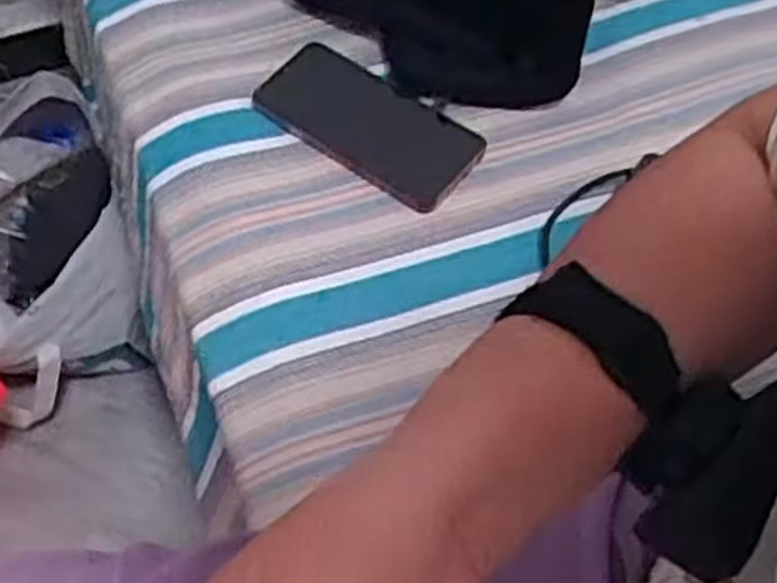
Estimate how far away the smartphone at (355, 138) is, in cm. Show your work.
Opposite edges: (278, 68), (460, 182)
Actual size across the view ≈ 16.0 cm
Size in the image = sqrt((460 - 278)^2 + (182 - 68)^2) = 215 px
Focal length ≈ 970 px
Depth = focal length * actual size / size in the image = 970 * 16.0 / 215 = 72.2 cm
